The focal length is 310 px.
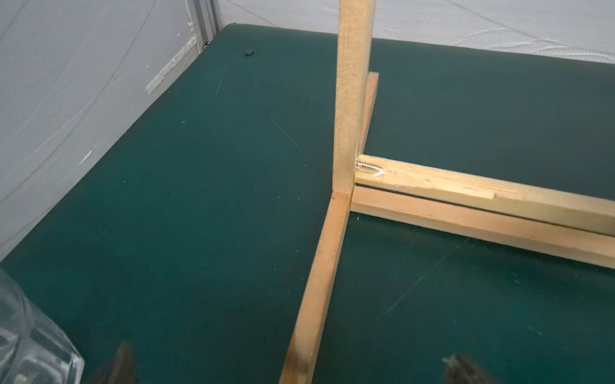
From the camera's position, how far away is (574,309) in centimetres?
17.6

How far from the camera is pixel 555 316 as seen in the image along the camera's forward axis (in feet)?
0.572

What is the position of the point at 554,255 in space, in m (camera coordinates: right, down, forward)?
(0.148, 0.036, 0.194)

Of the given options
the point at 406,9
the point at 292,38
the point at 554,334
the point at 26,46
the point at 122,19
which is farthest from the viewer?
the point at 292,38

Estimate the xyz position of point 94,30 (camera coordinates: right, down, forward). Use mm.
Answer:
(-205, -146, 293)

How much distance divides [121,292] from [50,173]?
0.166 m

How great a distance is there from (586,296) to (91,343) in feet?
0.907

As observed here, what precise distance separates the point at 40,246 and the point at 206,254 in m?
0.119

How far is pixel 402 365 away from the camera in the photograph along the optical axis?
159 millimetres

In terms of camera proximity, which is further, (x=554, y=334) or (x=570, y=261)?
(x=570, y=261)

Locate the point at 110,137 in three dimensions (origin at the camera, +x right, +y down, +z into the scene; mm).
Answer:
(-209, -54, 321)

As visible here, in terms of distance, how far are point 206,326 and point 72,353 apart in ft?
0.217

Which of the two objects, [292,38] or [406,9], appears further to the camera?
[292,38]

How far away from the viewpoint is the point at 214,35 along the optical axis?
1.392 feet

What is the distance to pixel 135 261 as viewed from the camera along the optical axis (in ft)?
0.645

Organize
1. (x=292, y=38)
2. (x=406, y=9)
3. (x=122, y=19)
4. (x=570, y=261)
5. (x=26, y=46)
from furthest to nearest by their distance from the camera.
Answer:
(x=292, y=38) > (x=406, y=9) > (x=122, y=19) > (x=26, y=46) > (x=570, y=261)

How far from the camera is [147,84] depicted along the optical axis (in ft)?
1.172

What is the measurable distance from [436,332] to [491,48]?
33.1 cm

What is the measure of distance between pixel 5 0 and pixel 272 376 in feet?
1.016

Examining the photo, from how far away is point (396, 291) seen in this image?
7.19 inches

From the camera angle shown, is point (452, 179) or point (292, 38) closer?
point (452, 179)

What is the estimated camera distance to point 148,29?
13.75 inches

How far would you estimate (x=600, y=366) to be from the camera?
0.159 meters
